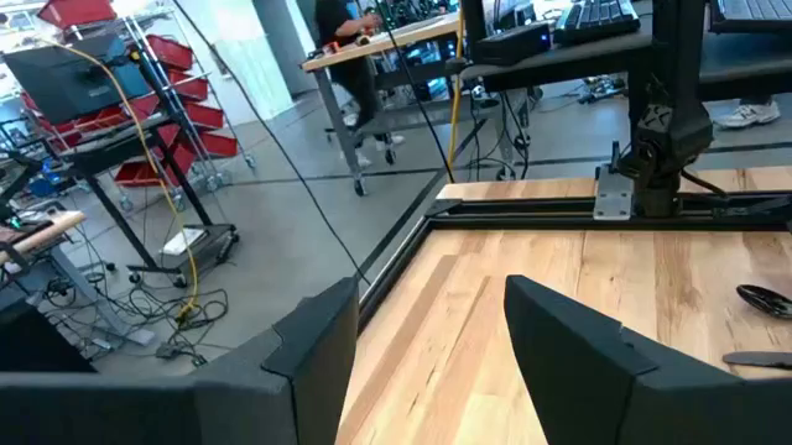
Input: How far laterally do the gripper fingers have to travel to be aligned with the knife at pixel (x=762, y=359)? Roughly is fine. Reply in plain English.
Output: 13 inches right to line up with the knife at pixel (x=762, y=359).
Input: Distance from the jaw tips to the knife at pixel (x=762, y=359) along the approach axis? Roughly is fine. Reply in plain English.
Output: Close to 9 inches.
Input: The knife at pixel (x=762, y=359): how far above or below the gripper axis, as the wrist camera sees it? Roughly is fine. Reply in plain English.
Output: 8 inches down relative to the gripper axis.
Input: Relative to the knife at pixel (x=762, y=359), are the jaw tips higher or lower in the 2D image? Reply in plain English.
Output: In the 2D image, the jaw tips appear higher than the knife at pixel (x=762, y=359).
